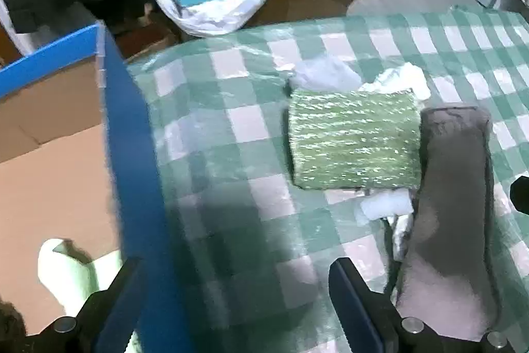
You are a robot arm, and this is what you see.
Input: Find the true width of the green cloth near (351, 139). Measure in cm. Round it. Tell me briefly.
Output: Somewhere near 7cm.
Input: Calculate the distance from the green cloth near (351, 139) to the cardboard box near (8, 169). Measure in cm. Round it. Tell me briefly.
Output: Roughly 34cm.
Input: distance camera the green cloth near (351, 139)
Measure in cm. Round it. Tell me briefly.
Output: The depth is 22cm.
